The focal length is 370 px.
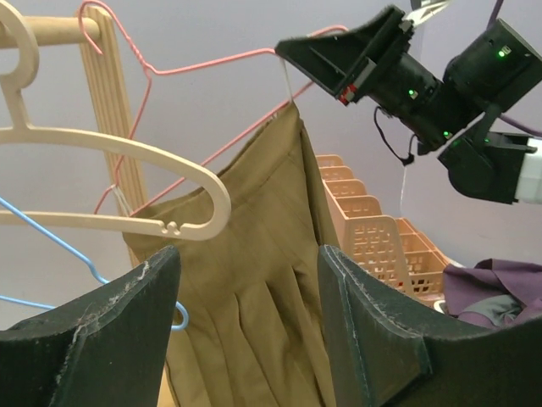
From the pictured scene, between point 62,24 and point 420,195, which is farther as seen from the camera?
point 420,195

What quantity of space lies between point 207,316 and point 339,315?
434 millimetres

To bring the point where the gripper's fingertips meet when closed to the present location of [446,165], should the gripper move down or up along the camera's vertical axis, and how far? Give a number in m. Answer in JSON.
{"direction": "up", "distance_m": 0.060}

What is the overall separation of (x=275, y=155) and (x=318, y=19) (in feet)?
1.540

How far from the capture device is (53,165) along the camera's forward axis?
62.0 centimetres

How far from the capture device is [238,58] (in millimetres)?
703

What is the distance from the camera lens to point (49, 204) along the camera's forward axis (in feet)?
2.092

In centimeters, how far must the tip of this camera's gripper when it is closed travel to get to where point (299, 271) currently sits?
32.3

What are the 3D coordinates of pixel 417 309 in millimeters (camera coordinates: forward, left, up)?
(82, -33, -24)

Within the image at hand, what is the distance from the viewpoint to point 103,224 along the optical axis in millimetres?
394

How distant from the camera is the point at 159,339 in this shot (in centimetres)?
11.5

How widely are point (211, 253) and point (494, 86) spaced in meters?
0.361

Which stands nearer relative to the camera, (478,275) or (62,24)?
(62,24)

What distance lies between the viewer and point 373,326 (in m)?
0.075

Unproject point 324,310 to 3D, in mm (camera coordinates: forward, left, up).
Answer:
(133, -20, -39)

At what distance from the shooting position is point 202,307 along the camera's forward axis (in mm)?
501

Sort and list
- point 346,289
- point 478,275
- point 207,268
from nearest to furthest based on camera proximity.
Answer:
point 346,289
point 207,268
point 478,275

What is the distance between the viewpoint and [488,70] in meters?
0.338

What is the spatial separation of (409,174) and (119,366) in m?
1.083

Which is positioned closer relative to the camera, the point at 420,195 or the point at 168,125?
the point at 168,125

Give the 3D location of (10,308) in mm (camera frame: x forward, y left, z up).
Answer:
(672, 487, -195)

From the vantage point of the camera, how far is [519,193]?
0.359 metres

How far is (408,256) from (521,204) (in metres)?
0.270

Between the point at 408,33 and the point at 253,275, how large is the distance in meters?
0.330

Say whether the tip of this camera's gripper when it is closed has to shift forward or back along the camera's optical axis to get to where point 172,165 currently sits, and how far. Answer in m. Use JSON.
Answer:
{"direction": "forward", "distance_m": 0.188}

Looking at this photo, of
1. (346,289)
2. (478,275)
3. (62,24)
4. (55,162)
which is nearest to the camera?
(346,289)

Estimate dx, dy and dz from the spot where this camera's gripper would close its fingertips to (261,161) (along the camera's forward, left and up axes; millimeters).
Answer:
(282, 3, 70)
